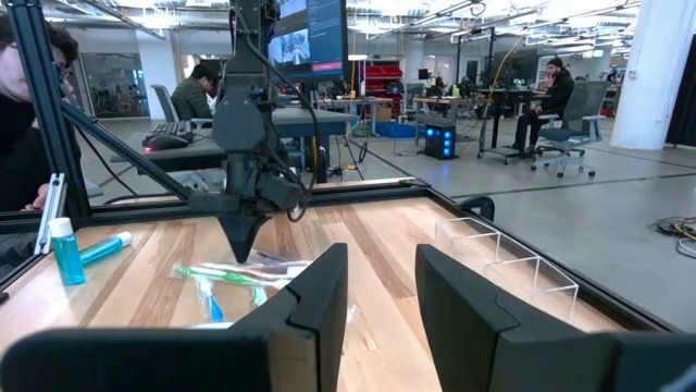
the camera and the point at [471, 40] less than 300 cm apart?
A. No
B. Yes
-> A
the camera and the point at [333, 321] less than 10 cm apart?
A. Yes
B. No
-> A
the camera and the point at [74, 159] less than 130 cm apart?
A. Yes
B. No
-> A
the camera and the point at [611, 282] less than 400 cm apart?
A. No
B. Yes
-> B
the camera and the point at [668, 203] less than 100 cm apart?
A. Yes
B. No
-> B
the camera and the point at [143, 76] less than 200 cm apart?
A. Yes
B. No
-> B
